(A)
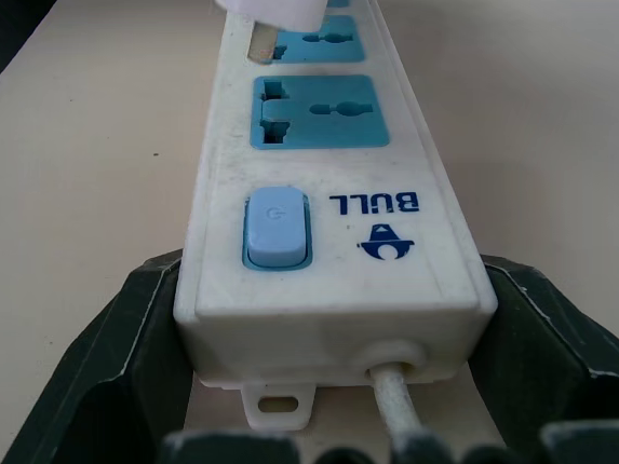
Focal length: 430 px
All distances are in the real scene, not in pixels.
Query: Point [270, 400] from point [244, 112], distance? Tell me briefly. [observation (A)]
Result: Looks like 0.07 m.
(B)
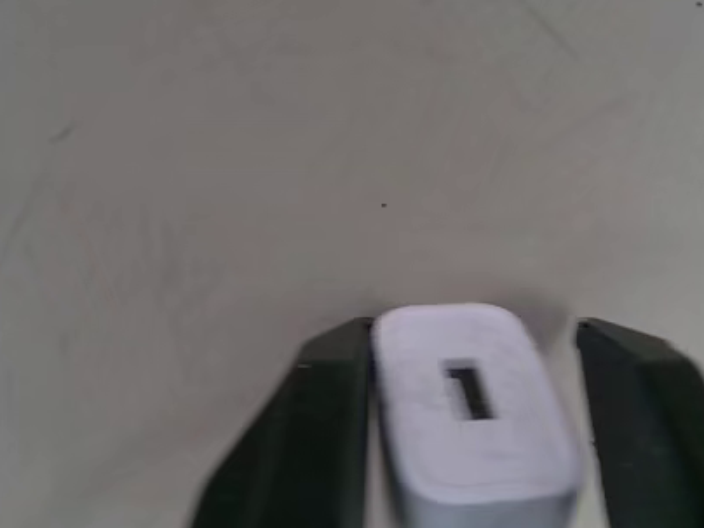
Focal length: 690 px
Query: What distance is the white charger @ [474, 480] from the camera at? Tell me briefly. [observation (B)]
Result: 0.08 m.
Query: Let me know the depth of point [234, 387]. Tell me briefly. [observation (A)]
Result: Roughly 0.08 m from the viewpoint.
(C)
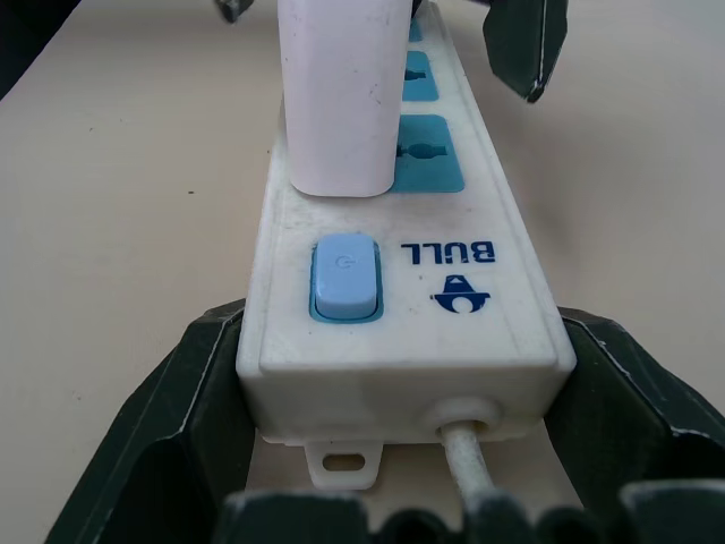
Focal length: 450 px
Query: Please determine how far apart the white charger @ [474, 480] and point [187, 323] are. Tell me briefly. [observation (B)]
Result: Roughly 0.05 m in a straight line.
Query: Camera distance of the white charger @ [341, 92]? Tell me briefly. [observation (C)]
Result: I'd say 0.08 m.
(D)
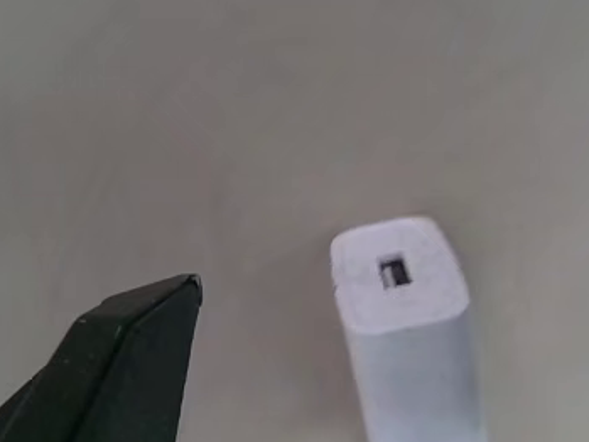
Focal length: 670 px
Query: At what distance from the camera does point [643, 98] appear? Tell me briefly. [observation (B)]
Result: 0.09 m from the camera.
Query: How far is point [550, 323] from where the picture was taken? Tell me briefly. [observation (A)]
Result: It's 0.07 m away.
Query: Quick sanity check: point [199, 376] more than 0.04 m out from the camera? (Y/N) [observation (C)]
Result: Y
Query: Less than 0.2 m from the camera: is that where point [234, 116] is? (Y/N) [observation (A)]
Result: Y
